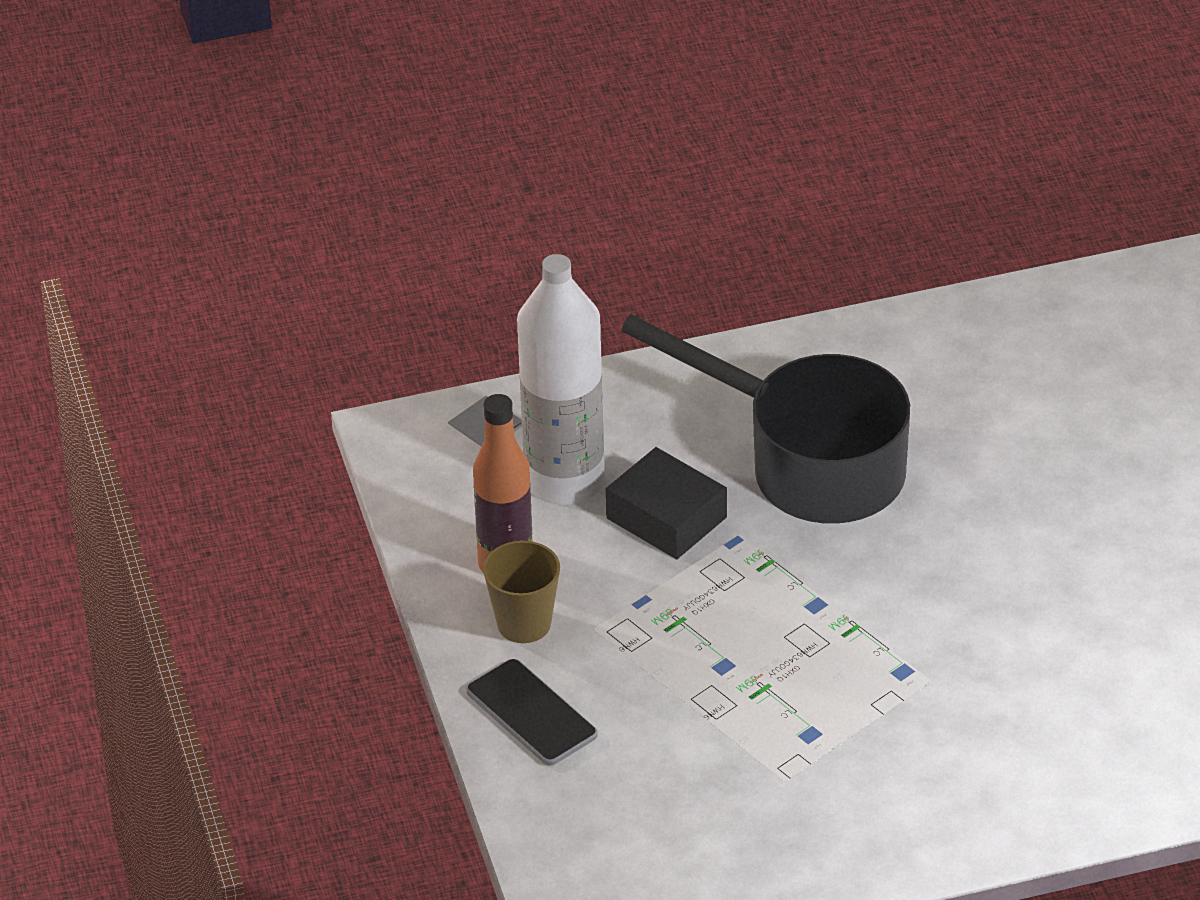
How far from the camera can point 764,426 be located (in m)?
5.473

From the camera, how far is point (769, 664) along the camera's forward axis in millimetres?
5259

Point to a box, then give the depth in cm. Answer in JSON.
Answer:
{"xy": [666, 503], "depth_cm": 536.9}

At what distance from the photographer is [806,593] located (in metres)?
5.333

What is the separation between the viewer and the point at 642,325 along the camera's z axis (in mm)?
5463

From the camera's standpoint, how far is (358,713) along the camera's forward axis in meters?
6.055

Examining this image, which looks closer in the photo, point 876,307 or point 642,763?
point 642,763

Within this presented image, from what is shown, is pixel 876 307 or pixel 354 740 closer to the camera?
pixel 876 307

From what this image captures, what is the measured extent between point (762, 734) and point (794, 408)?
1.524 ft

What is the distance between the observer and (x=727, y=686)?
523.7cm

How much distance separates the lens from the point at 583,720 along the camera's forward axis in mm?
5196

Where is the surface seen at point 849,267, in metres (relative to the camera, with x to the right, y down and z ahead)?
(0.329, -0.241, 6.618)

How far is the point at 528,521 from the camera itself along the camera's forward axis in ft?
17.453

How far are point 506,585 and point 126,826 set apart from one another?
2.198 feet

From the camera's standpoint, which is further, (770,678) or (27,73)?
(27,73)

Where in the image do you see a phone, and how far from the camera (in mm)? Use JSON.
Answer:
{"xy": [531, 711], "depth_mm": 5207}

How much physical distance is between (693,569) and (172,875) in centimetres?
64.5

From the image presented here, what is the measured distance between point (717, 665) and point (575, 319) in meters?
0.393

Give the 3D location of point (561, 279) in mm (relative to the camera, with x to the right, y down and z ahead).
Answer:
(-40, -179, 5252)
